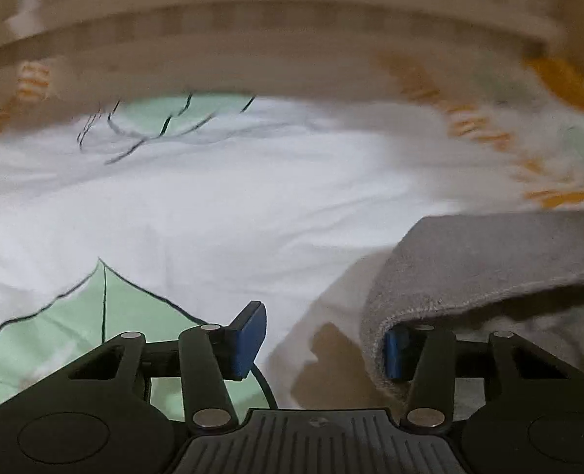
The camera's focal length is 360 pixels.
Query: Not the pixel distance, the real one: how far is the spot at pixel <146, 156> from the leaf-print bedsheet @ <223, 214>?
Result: 5.8 in
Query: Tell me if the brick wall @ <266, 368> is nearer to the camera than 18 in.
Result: I can't spot any brick wall.
